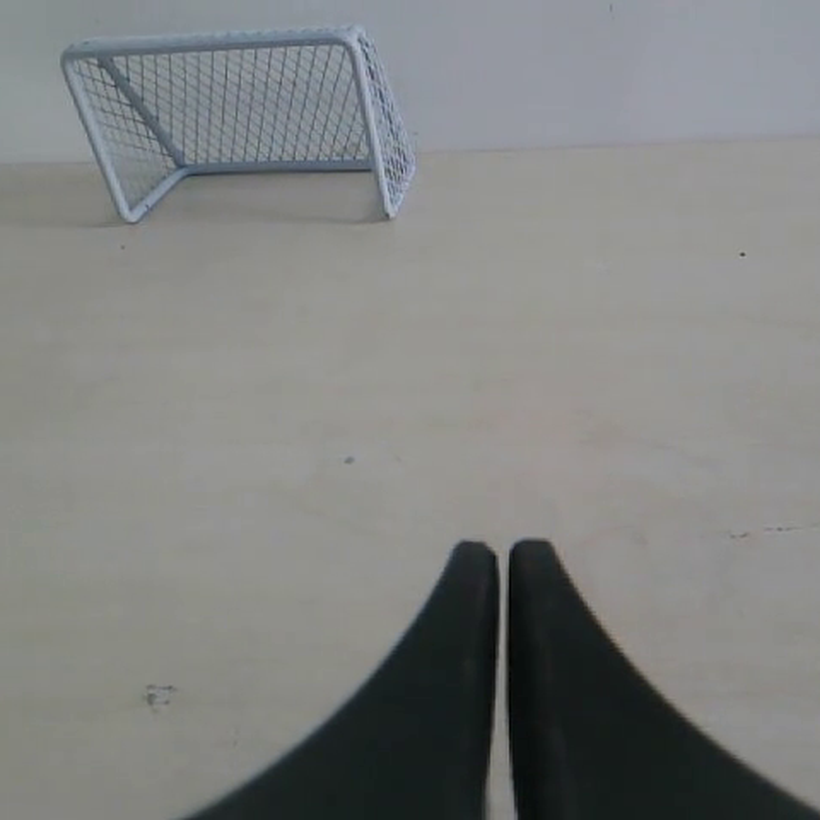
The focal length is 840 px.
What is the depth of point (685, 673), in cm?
29.1
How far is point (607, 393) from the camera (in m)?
0.417
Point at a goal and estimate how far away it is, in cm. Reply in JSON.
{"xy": [243, 111], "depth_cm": 65.7}
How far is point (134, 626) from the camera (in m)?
0.329
